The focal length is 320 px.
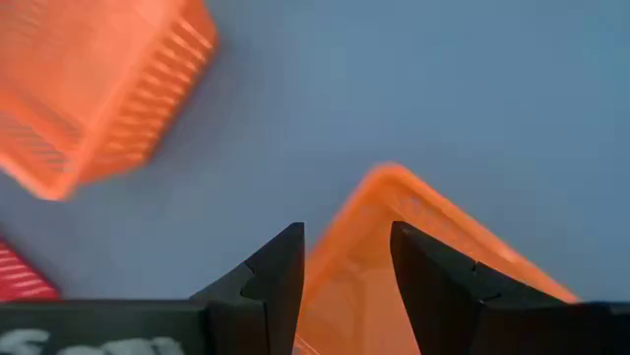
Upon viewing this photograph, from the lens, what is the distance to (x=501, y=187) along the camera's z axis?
0.516 feet

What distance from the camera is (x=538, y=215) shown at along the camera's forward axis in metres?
0.15

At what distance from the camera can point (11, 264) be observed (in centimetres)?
19.8

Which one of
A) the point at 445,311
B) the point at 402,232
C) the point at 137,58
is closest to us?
the point at 445,311

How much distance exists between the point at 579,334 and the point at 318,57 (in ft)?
0.53

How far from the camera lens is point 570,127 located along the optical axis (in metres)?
0.15

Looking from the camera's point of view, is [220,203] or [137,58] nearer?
[137,58]

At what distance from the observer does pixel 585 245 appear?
5.92 inches

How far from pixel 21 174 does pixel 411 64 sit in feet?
0.63

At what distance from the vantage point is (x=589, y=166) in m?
0.15

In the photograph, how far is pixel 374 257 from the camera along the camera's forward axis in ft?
0.55

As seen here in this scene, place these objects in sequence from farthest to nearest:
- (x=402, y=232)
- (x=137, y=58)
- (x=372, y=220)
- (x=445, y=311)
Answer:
(x=372, y=220) → (x=137, y=58) → (x=402, y=232) → (x=445, y=311)

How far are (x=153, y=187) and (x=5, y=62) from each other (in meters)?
0.12

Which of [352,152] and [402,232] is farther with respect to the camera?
[352,152]

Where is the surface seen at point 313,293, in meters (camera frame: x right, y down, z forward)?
(-0.001, 0.062, 0.173)

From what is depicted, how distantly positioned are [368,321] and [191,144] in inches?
5.56

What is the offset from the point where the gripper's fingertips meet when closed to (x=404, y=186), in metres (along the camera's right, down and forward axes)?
(0.034, -0.015, 0.053)

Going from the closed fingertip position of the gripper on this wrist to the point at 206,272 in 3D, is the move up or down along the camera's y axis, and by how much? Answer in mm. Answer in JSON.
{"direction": "down", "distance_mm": 37}

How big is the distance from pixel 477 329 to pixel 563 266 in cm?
13.1

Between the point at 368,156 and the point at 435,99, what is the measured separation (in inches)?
1.76

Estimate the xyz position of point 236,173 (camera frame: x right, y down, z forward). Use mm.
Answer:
(-46, -3, 183)

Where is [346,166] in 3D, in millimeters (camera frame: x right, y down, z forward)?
(16, -7, 172)

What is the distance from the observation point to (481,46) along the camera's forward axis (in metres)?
0.16

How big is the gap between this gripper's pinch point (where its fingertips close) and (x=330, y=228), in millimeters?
63

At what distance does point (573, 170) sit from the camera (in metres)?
0.15

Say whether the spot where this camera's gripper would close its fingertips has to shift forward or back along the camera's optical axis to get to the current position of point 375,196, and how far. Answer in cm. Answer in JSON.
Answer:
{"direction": "forward", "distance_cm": 5.6}

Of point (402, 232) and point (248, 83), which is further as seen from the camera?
point (248, 83)
